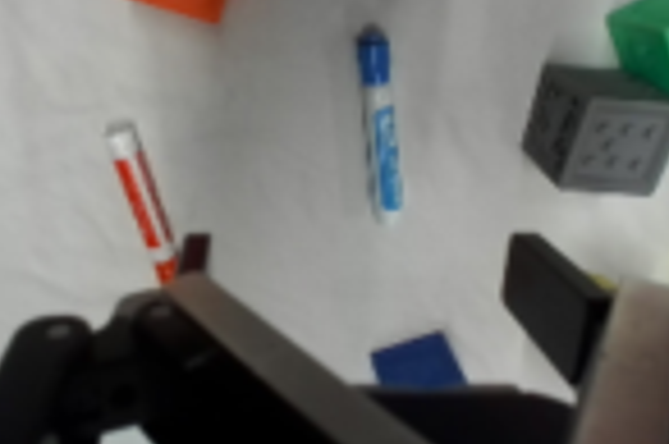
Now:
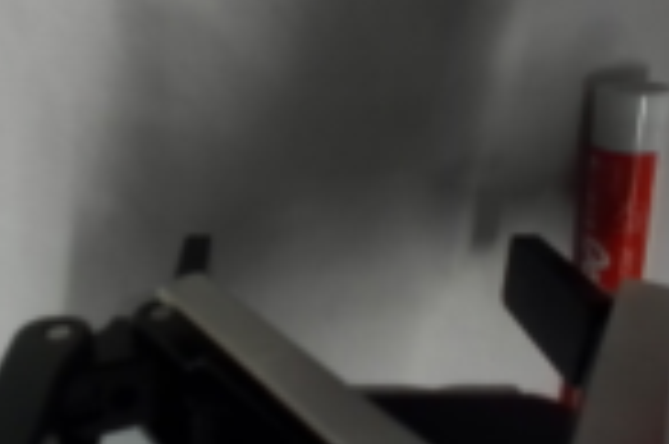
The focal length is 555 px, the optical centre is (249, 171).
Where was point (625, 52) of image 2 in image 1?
[121, 112]
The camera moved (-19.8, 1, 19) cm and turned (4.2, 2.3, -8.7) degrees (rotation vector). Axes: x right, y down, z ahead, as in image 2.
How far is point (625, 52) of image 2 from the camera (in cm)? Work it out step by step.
In image 1: (121, 112)
Lens distortion: small
Corrected for the turn = (121, 112) rotated by (-4.2, -2.3, 8.7) degrees = (106, 132)
Shift in x = 106 - 625 = -519 px
Pixels from centre = 106 - 249 = -143 px
Depth = (focal length * move right - pixels from centre * move ahead) / shift = (555 * (-19.8) - (-143) * 19) / (-519) = (-10989 - (-2717)) / (-519) = -8272 / (-519) = 15.9 cm
